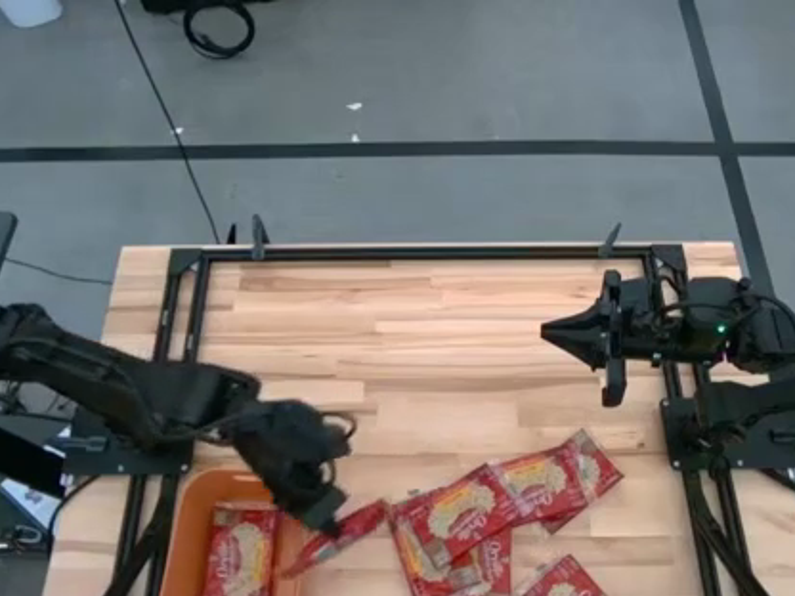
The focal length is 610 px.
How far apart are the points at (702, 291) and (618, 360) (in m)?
0.11
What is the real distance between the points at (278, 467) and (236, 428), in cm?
7.7
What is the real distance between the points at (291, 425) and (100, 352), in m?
0.22
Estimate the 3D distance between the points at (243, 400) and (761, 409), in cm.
72.0
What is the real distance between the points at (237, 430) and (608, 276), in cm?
48.3
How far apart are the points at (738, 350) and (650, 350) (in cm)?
9.3
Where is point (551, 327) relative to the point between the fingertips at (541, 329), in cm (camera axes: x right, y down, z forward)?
1.2, -0.2, 0.1
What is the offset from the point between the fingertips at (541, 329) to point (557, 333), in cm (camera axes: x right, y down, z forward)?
1.6, 0.5, -1.6
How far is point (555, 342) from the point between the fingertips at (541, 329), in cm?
2.4
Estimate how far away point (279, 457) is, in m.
0.69
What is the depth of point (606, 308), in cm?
75.0
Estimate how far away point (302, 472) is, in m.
0.71
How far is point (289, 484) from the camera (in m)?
0.70
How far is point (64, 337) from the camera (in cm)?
64.5
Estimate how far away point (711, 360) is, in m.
0.71
